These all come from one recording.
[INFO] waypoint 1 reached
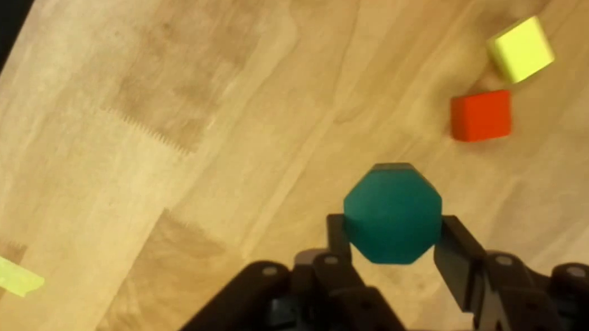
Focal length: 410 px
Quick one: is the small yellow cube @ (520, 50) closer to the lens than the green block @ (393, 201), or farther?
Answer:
Farther
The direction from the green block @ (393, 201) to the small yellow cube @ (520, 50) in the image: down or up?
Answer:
Up
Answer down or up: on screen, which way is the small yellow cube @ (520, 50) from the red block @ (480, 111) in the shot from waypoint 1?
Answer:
Up
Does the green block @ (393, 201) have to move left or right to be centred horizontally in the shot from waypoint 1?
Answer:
Left
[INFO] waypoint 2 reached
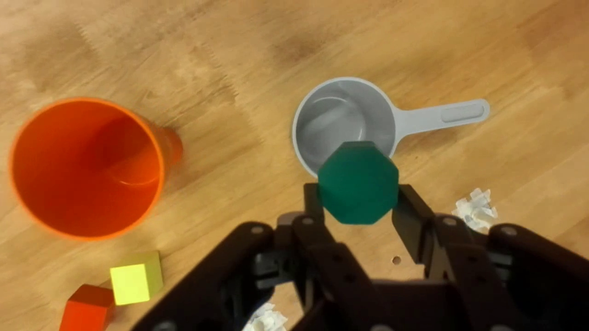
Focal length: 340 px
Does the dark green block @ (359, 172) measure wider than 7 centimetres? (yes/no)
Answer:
No
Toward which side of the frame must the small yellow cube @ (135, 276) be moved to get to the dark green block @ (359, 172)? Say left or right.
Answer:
Right
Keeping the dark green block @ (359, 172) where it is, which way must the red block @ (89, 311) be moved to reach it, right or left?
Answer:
Right
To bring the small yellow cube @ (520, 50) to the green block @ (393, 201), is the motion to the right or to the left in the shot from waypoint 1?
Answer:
Left
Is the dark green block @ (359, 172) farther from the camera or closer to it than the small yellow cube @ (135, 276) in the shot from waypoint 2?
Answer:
Closer
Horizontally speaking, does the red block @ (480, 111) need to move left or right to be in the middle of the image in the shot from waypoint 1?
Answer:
Left
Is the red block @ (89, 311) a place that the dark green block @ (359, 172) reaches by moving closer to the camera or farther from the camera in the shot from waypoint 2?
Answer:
Farther
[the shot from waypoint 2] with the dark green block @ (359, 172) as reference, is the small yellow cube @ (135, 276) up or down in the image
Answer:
Down
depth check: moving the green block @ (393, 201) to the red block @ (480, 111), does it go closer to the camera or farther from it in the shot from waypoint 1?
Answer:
Farther
